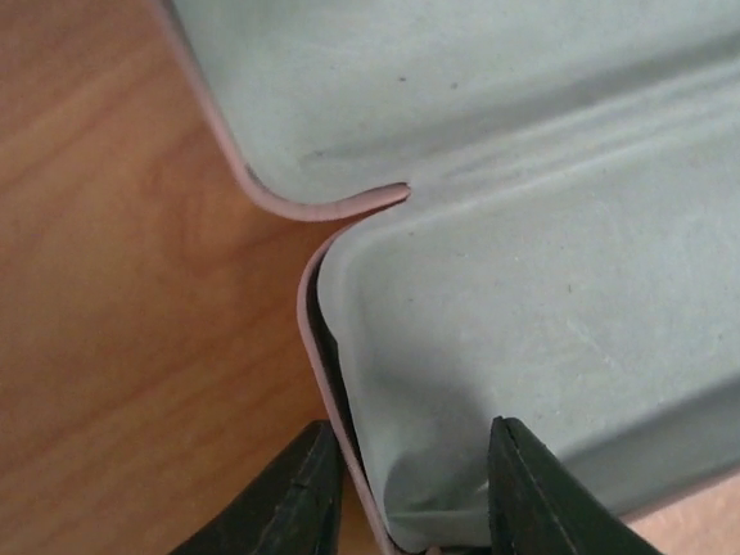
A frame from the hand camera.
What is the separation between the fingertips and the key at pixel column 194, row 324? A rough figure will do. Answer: There isn't a key in this view.
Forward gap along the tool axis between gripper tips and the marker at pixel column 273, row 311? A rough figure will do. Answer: I don't see any marker in this image.
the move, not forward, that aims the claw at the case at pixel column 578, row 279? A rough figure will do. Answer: In the wrist camera view, aligning the jaws with the case at pixel column 578, row 279 takes a move of 3 centimeters to the right and 3 centimeters up.
